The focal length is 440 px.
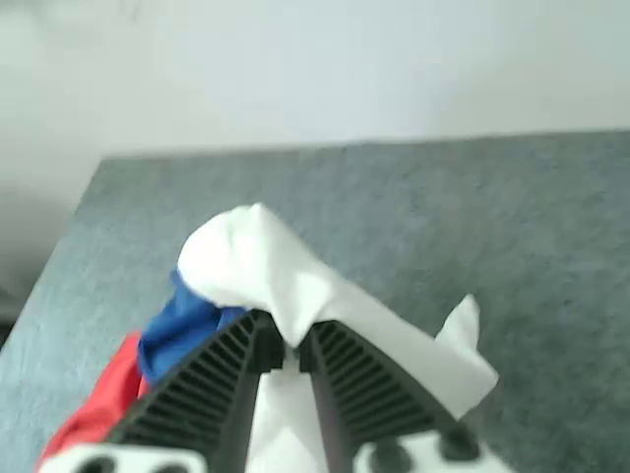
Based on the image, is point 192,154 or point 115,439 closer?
point 115,439

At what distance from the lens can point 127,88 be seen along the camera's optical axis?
53.8cm

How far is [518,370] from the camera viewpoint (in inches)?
14.24

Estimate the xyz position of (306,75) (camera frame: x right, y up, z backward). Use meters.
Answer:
(-0.008, 0.175, -0.480)

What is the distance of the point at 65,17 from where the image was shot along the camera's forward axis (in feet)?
1.576

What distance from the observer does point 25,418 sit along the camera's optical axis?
1.442 ft

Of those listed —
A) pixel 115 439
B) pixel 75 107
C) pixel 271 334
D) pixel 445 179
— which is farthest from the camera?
pixel 75 107

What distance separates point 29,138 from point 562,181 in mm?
693

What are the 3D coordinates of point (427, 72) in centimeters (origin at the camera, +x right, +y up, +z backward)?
(11.6, 16.9, -45.5)

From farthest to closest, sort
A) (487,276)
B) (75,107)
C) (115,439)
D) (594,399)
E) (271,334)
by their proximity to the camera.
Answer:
(75,107) → (487,276) → (594,399) → (271,334) → (115,439)

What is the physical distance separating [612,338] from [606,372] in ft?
0.098

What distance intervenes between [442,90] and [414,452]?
453mm

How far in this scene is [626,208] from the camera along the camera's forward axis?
416 mm

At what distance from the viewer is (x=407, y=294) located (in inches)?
16.48

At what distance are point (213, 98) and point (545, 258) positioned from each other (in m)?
0.397

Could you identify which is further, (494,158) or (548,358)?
(494,158)

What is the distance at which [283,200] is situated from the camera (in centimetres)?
51.7

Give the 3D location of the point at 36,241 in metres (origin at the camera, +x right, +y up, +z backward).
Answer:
(-0.552, -0.008, -0.889)

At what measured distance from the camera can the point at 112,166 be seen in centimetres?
62.5

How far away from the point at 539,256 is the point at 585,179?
0.102 m

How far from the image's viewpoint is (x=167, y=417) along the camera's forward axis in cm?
8.7

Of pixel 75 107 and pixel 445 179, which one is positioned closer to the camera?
pixel 445 179

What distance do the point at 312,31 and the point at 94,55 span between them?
25.9 cm
